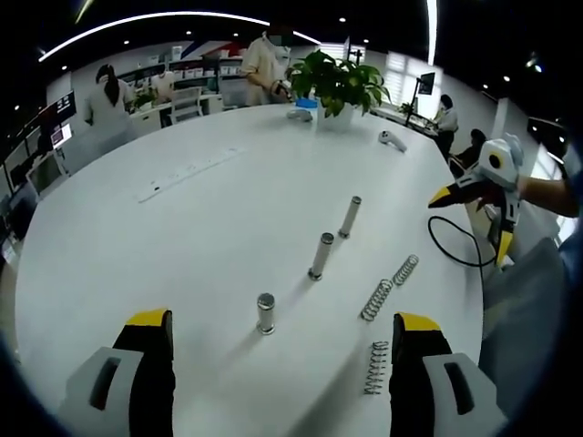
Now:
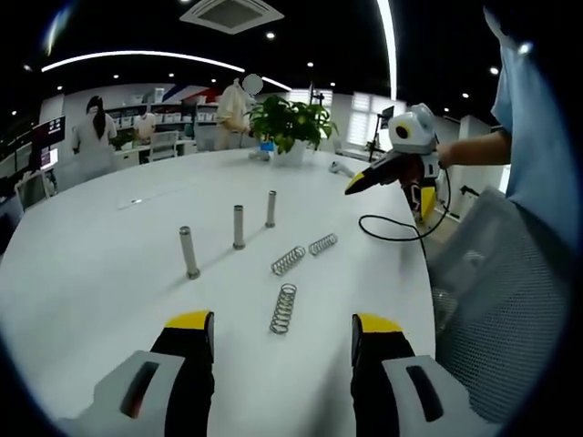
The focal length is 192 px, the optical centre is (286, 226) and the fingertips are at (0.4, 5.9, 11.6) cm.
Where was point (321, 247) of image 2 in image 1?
[404, 274]
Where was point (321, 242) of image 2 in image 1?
[403, 269]
